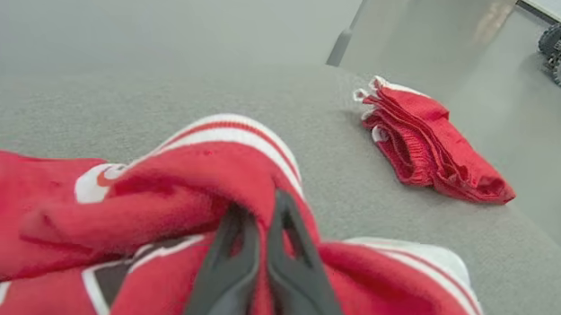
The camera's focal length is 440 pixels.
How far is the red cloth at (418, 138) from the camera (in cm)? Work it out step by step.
Physical span: about 16.4 cm
Endpoints: (372, 82), (468, 200)
Span in pixels = sqrt((468 - 372)^2 + (200 - 82)^2) = 152 px
Distance from the camera = focal length * physical span / span in pixels = 440 * 16.4 / 152 = 47.5 cm
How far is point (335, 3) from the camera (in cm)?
105.0
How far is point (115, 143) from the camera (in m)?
0.35
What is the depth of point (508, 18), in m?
3.18
